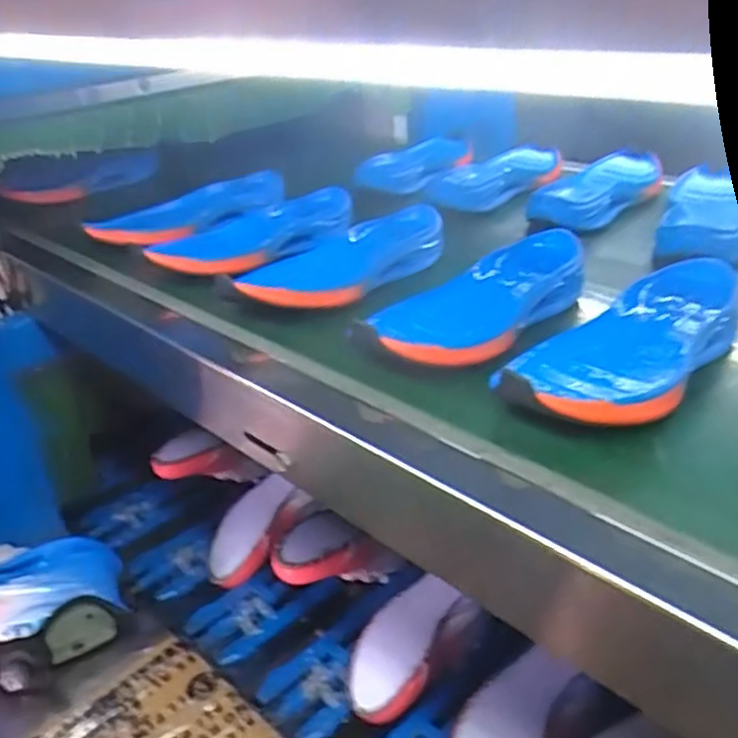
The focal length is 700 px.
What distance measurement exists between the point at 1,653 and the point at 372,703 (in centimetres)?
39.2

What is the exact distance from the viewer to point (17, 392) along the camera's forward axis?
89.6 centimetres

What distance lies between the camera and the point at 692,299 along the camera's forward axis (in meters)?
0.549

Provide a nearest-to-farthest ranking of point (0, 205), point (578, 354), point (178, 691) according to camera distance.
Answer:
point (578, 354) < point (178, 691) < point (0, 205)

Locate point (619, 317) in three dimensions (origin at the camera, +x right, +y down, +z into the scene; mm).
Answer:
(187, -39, 521)

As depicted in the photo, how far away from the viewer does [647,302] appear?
55.6 centimetres

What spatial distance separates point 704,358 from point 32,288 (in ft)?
2.465

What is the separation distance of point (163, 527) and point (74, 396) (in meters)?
0.229

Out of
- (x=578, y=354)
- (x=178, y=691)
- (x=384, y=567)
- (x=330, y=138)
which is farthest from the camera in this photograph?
(x=330, y=138)

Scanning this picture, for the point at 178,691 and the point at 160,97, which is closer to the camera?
the point at 178,691

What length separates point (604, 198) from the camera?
780mm

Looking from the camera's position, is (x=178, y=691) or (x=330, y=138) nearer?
(x=178, y=691)

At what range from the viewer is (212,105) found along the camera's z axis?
0.961 metres

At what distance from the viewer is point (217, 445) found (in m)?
0.968

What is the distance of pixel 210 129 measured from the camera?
1.002 meters

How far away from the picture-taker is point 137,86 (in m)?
0.873

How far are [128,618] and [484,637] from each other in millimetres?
397

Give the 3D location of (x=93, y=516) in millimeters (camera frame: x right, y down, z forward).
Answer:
(-398, 213, 1006)

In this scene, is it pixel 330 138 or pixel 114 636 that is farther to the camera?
pixel 330 138

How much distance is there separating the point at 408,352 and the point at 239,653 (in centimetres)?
49.0

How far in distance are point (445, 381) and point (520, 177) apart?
0.465m

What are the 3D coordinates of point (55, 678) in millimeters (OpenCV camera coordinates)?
(-334, 329, 743)

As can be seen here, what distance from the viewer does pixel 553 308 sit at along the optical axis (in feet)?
1.965
